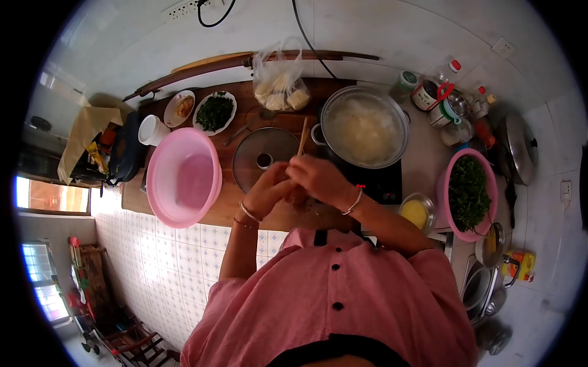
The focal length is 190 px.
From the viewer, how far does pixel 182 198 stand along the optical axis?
62.5cm

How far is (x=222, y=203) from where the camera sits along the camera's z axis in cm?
62.1

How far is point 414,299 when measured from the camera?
18.2 cm

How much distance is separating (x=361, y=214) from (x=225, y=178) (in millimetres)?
497

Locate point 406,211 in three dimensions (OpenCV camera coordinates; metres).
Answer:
(0.361, 0.085, 0.618)

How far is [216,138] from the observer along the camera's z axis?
664 mm

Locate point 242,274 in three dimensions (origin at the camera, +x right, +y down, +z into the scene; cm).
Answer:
(-13.9, 18.6, 35.8)

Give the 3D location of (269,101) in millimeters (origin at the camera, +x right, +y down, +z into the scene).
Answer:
(-135, -310, 619)

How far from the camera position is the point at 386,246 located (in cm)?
33.6

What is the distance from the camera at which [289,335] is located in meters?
0.16

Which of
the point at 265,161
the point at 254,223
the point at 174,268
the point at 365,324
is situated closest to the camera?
the point at 365,324

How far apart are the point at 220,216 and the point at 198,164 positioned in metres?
0.22

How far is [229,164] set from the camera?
64.1 cm

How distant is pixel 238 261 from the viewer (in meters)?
0.35

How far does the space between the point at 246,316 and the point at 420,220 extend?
0.64 m

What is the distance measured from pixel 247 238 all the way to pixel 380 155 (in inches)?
17.05

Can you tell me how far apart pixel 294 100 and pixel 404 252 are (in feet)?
1.90

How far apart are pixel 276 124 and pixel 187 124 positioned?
15.55 inches

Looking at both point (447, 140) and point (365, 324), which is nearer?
point (365, 324)

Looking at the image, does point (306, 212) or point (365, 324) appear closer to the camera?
point (365, 324)

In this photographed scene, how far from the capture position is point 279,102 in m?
0.61

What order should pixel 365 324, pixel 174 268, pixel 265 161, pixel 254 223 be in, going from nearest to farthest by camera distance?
pixel 365 324
pixel 254 223
pixel 265 161
pixel 174 268

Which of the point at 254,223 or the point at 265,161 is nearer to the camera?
the point at 254,223
